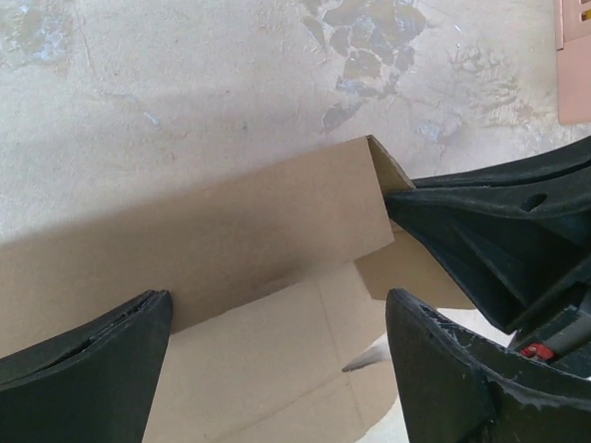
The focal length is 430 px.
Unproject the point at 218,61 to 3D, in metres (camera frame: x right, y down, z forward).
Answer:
(-0.044, -0.092, 0.247)

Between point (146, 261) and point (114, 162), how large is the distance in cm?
10.0

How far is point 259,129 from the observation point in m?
0.26

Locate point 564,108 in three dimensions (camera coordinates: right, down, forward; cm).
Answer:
(23.2, -9.8, 36.6)

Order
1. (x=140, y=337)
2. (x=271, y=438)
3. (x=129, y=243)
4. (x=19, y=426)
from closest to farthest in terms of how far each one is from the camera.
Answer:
(x=19, y=426) < (x=140, y=337) < (x=129, y=243) < (x=271, y=438)

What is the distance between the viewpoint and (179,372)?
0.800 feet

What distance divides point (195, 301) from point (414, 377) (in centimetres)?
8.1

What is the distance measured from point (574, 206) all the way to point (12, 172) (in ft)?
0.77

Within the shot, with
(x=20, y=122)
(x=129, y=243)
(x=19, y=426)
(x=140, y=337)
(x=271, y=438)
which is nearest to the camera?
(x=19, y=426)

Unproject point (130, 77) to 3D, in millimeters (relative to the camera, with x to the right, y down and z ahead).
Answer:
(-88, -76, 228)

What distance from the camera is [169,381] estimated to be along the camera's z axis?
0.24 metres

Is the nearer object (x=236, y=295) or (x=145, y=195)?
(x=236, y=295)

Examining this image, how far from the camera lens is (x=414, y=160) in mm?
309

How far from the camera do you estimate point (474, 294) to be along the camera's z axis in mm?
183

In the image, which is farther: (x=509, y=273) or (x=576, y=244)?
(x=509, y=273)

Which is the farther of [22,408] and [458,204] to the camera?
[458,204]

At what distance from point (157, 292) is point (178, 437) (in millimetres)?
149

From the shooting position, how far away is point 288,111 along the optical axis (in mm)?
266

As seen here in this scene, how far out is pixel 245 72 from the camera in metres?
0.25

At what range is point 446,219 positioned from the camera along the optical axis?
0.18 meters

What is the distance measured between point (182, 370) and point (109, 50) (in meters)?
0.18

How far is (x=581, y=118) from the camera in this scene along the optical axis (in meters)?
0.36
